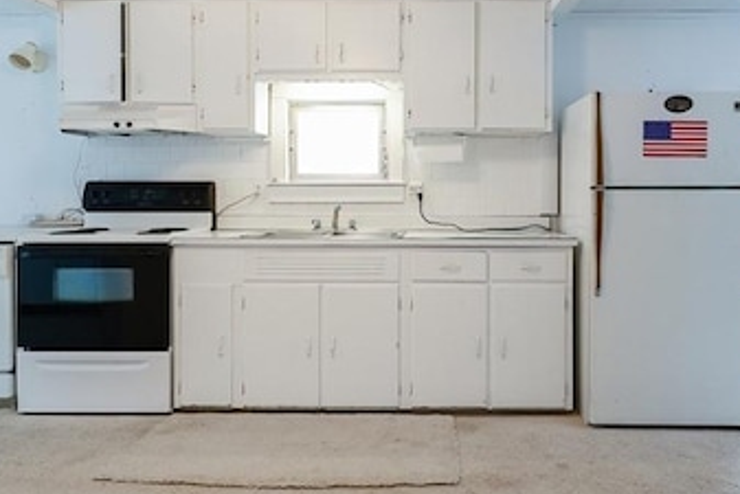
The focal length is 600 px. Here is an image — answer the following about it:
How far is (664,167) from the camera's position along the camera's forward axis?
9.98ft

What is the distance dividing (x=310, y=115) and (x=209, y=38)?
31.0 inches

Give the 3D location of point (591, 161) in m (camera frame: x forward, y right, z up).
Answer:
(3.12, 1.20, 0.46)

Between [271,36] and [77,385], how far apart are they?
7.47 feet

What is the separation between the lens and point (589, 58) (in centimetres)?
388

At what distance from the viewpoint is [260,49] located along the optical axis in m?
3.68

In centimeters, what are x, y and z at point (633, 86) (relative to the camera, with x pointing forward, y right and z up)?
(387, 179, 109)

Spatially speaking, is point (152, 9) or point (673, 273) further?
point (152, 9)

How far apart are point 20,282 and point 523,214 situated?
2995 mm

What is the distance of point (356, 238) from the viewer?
3.51 m

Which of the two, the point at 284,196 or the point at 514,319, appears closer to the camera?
the point at 514,319

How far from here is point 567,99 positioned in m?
3.92

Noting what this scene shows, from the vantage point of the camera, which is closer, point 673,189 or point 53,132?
point 673,189

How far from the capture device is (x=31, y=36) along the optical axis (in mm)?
4231

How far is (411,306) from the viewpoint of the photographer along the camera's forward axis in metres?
3.43

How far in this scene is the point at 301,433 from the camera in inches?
129

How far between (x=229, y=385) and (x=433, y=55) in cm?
225

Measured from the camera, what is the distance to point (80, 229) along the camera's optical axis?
397 centimetres

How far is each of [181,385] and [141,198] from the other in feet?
4.11

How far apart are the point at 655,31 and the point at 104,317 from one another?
3850 millimetres

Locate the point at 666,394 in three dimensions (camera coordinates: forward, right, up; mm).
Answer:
(3177, 1588, -772)
